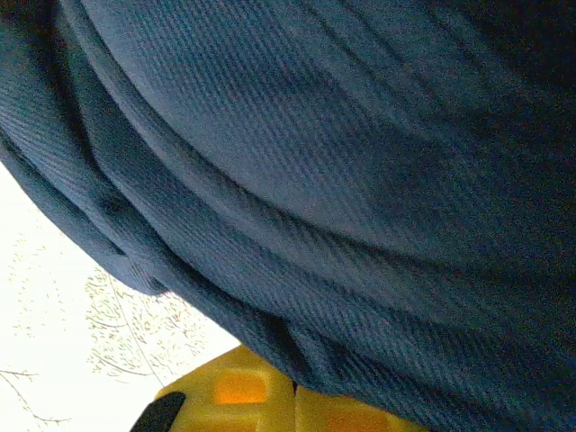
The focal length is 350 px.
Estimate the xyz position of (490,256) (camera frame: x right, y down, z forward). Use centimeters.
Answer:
(3.9, 0.8, 6.8)

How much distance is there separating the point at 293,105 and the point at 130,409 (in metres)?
0.129

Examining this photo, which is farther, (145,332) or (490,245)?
(145,332)

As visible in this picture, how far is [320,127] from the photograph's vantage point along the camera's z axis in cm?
7.4

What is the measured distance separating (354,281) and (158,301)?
96 mm

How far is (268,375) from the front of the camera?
0.070 m

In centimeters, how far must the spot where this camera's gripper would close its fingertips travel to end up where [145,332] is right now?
7.5

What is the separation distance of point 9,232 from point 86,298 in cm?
7.2

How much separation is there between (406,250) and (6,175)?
224 mm

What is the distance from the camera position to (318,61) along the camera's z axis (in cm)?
7.5

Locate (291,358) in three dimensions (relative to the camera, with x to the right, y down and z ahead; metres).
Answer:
(0.000, 0.030, 0.073)

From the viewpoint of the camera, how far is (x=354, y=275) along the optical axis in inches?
2.83

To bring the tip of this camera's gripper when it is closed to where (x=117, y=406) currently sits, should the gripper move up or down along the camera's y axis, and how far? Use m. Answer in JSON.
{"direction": "down", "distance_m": 0.038}

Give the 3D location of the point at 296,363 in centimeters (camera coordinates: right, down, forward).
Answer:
(0.1, 3.0, 7.1)

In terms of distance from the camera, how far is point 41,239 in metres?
0.173

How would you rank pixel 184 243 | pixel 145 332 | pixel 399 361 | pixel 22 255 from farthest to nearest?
1. pixel 22 255
2. pixel 145 332
3. pixel 184 243
4. pixel 399 361

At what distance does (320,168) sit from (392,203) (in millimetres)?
17

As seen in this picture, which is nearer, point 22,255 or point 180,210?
point 180,210

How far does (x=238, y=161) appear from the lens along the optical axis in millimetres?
79

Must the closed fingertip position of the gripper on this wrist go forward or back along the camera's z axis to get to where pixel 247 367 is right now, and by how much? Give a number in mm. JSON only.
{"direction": "back", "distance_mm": 21}

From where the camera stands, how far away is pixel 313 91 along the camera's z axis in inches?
2.96

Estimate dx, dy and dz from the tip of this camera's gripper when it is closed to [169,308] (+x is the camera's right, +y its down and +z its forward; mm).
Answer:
(-48, 0, 43)

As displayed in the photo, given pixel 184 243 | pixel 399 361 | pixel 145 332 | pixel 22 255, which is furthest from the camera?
pixel 22 255

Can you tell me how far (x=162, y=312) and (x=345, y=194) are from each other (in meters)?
0.098

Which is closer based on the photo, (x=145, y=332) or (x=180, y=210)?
(x=180, y=210)

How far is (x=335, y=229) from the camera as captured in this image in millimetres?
75

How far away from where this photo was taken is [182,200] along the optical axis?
3.49 inches
